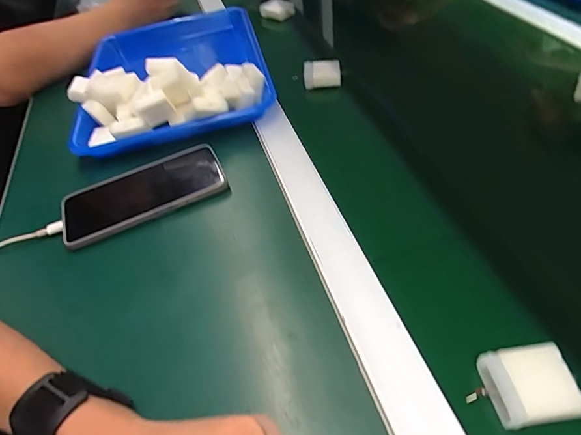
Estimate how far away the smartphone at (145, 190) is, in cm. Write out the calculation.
Edges: (62, 225), (220, 164)
Physical size parallel to the image plane ≈ 17.8 cm
Apparent size = √((220 − 62)² + (225 − 164)²) = 169 px
Focal length ≈ 410 px
Distance from the camera = focal length × physical size / apparent size = 410 × 17.8 / 169 = 43.2 cm
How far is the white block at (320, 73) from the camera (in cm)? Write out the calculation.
Edges: (303, 74), (341, 74)
Physical size parallel to the image plane ≈ 5.1 cm
Apparent size = 341 − 303 = 38 px
Distance from the camera = focal length × physical size / apparent size = 410 × 5.1 / 38 = 55.0 cm
